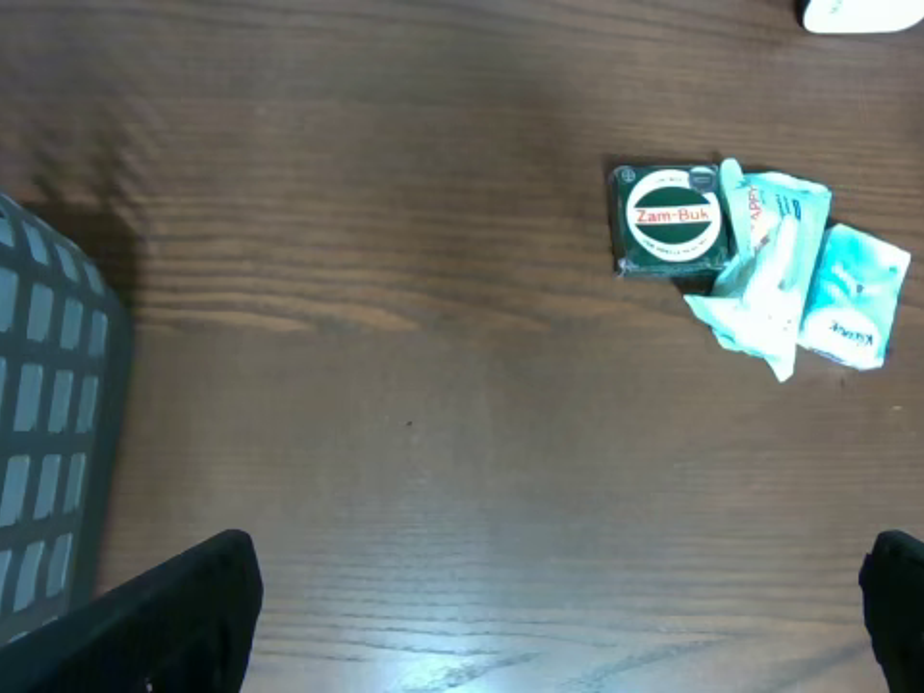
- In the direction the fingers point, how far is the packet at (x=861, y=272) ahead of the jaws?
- ~27.5cm.
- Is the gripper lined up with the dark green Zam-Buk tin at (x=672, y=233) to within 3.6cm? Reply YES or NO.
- NO.
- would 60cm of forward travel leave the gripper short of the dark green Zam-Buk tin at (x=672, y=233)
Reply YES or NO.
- NO.
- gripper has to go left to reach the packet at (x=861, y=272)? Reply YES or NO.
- NO.
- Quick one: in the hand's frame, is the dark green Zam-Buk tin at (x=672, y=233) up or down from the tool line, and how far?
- Down 2.7cm.
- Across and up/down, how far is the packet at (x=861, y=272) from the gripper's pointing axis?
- Right 17.9cm, down 4.8cm.
